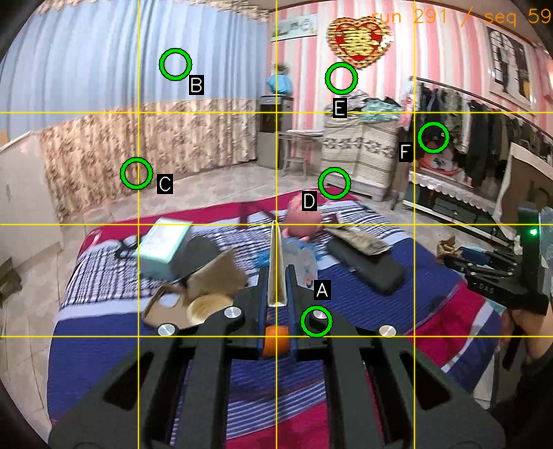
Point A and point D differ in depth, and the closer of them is point A.
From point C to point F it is 9.6 feet.
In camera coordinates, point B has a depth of 5.5 feet.
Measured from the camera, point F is 4.5 feet away.
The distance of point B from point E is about 6.4 feet.
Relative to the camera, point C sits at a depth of 6.2 feet.
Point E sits 7.0 feet from the camera.
